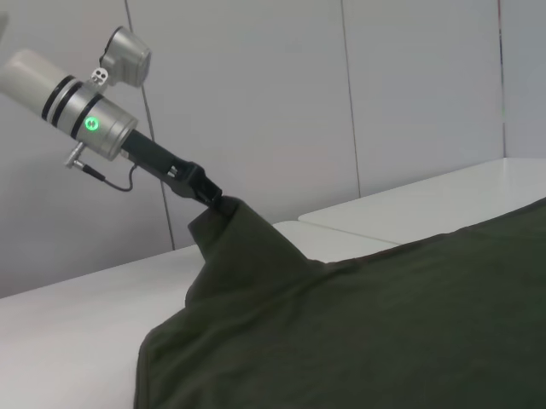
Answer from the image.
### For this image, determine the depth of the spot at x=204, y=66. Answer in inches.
34.5 inches.

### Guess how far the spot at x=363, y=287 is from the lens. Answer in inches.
22.1 inches.

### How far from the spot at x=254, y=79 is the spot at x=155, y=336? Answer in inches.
21.9 inches.

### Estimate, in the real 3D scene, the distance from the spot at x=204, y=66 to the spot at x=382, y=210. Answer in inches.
15.6 inches.

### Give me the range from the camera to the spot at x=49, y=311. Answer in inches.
25.2 inches.

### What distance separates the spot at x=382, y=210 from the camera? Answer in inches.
35.9 inches.

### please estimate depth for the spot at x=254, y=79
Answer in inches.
36.4 inches.

